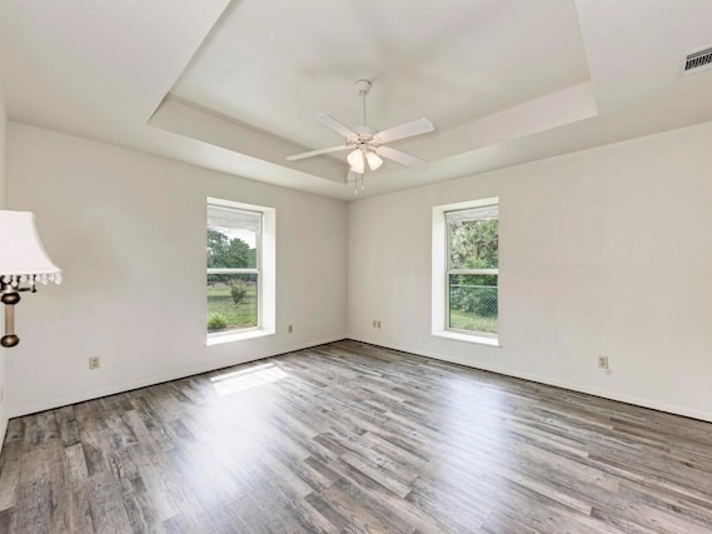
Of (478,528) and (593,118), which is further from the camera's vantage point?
(593,118)

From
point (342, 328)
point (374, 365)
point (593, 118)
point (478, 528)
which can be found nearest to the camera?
point (478, 528)

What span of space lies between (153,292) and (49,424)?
1331mm

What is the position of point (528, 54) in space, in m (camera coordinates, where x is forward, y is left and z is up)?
(2.23, -1.19, 1.45)

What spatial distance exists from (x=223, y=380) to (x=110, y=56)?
9.71 feet

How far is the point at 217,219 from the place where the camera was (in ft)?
14.1

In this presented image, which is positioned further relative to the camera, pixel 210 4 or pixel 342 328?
pixel 342 328

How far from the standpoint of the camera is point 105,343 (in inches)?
128

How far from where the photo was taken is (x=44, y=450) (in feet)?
7.57

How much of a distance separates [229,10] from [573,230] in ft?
11.3

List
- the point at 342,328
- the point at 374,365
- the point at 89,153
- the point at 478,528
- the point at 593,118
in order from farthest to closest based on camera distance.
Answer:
the point at 342,328
the point at 374,365
the point at 89,153
the point at 593,118
the point at 478,528

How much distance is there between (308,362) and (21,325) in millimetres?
2712

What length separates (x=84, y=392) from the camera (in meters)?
3.13

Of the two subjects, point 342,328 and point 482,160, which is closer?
point 482,160

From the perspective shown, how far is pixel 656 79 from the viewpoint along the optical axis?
6.76 feet

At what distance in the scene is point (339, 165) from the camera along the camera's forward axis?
448cm

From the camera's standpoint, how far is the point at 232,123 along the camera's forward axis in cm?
335

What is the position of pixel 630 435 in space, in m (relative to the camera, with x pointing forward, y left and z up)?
(2.39, -2.05, -1.26)

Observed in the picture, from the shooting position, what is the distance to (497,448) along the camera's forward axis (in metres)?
2.26

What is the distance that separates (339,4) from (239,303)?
3663mm

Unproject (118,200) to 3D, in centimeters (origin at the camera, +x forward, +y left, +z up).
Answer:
(332, 230, 64)

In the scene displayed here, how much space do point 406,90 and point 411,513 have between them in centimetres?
290

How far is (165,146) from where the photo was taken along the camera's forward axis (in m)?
3.29
